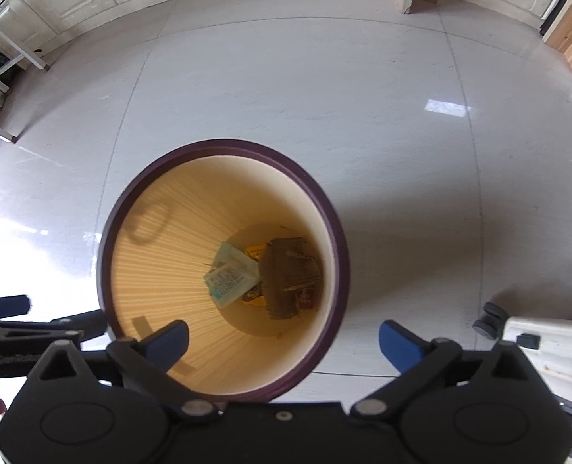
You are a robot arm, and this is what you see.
Measure pixel (x=382, y=204) to pixel (x=232, y=217), straight line. Answer in centimeters. Tell me briefly.
Answer:
Just about 24.5 centimeters.
Compute the depth of pixel (x=382, y=204) in camera coordinates. Answer in centimeters. Tell me briefly.
Answer:
Close to 47.4 centimeters.
Between pixel (x=461, y=214) and pixel (x=330, y=235), how far is it (centimeters)? Tell me briefly.
Answer:
About 35.3 centimeters, straight-line.
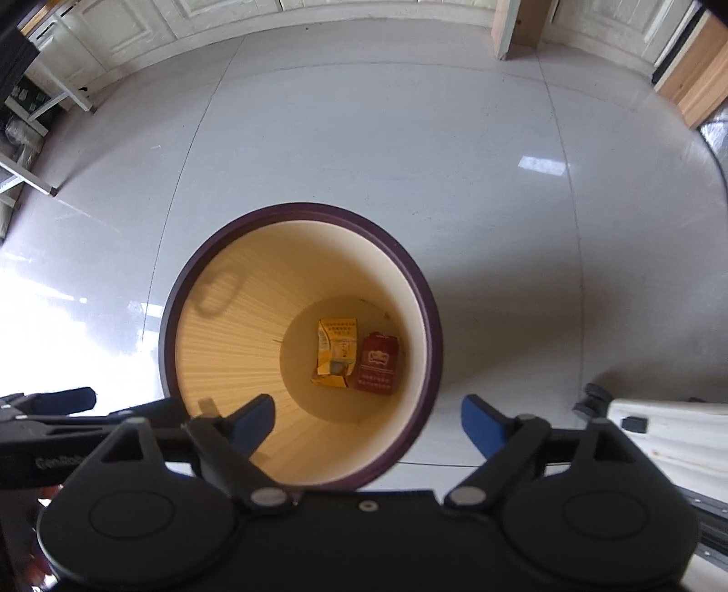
Measure pixel (x=227, y=221) to pixel (x=338, y=400), straight line. Answer in centimeters. Tell me briefly.
Answer:
Just about 36.4 centimeters.
Compute the depth of pixel (x=338, y=400) in camera coordinates. Answer in centimeters. Tell me briefly.
Answer:
Close to 47.9 centimeters.
Between pixel (x=301, y=277) and pixel (x=542, y=168), how far is it (centimeters)? Tell me briefly.
Answer:
About 46.1 centimeters, straight-line.
